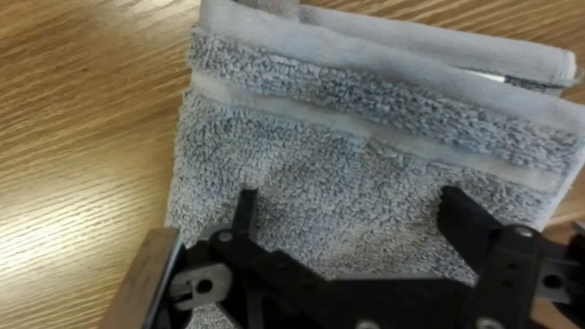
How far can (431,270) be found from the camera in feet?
0.54

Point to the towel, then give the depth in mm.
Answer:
(338,151), 150 mm

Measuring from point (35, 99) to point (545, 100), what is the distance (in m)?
0.23

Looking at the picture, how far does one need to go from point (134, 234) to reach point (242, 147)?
0.08m

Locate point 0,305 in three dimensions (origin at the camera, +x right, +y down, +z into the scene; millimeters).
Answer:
(-180, 85, 205)

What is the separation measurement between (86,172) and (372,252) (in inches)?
5.86

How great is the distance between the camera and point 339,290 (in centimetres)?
7.9

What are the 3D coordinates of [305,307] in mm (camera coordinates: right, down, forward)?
(3, 32, 76)

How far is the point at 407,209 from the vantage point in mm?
155

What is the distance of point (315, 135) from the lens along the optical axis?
0.15 metres

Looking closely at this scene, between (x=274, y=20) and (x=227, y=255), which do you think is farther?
(x=274, y=20)

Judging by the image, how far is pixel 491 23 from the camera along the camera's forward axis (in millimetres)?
139

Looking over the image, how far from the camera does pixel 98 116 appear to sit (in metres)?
0.16

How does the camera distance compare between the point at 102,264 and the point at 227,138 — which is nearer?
the point at 227,138

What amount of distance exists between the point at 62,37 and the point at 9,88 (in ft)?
0.13

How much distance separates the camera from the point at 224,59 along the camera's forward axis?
0.14 m

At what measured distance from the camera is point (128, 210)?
0.580 feet

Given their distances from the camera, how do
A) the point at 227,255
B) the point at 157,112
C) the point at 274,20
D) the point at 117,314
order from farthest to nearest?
the point at 157,112, the point at 274,20, the point at 227,255, the point at 117,314
